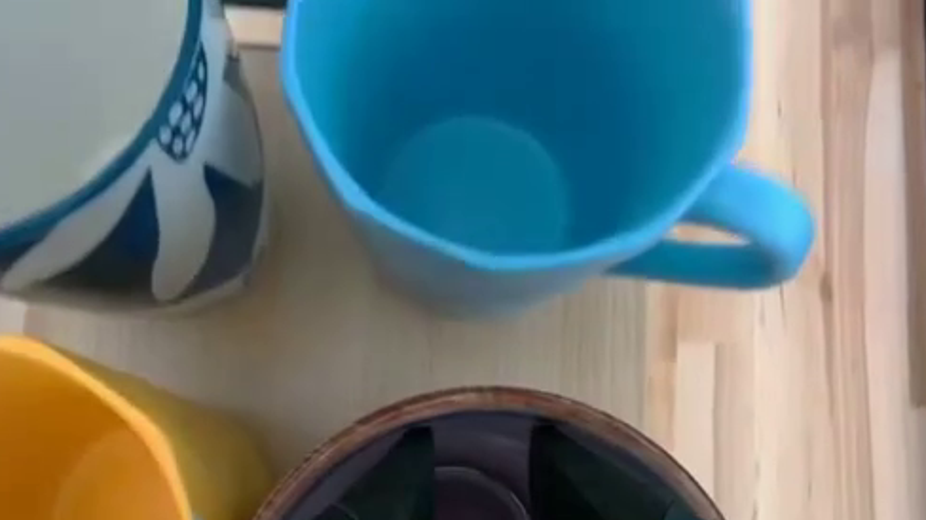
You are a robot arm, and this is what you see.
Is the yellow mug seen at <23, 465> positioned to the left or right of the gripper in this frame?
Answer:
left
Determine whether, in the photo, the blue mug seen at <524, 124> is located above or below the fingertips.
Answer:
above
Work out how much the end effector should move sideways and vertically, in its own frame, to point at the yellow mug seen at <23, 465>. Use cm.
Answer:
left: 12.4 centimeters and down: 3.5 centimeters
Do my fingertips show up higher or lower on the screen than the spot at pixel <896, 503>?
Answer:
higher
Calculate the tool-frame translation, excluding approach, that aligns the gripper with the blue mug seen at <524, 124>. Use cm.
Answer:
right: 2.2 centimeters and up: 5.2 centimeters
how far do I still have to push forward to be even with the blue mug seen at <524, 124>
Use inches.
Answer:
5.1 inches
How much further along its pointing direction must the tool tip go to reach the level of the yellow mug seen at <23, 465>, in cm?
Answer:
5.1 centimeters
